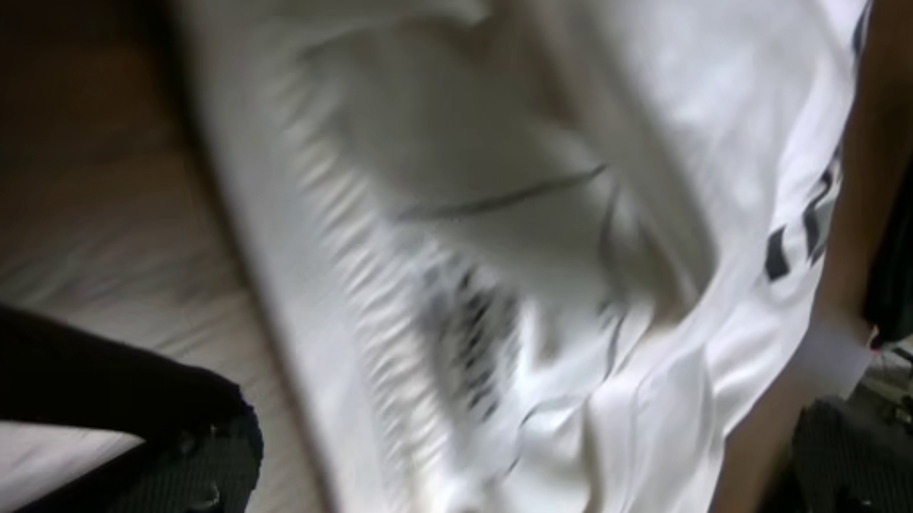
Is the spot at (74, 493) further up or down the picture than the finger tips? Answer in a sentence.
The spot at (74, 493) is further down in the picture.
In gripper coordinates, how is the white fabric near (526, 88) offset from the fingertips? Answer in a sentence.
The fingertips need to go 0.001 meters right, 0.053 meters up and 0.015 meters forward.
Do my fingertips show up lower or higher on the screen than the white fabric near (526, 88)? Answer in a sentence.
In the shot, the fingertips appear lower than the white fabric near (526, 88).
